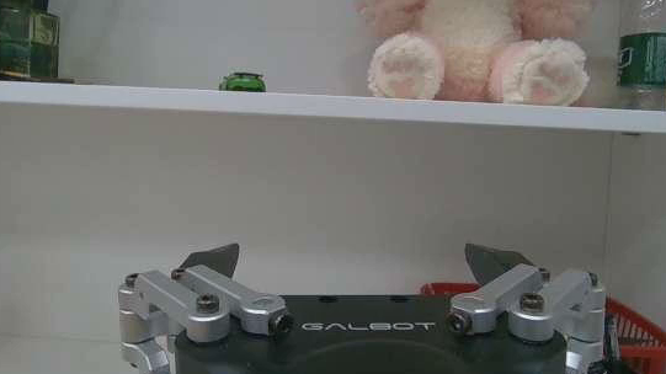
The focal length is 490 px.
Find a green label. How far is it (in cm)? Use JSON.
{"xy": [644, 52], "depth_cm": 49.4}
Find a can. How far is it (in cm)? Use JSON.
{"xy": [240, 80], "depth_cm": 47.6}
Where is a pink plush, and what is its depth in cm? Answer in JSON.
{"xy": [472, 31], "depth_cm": 49.9}
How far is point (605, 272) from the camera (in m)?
0.638
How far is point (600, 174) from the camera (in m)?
0.641
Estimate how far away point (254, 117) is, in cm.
66.2
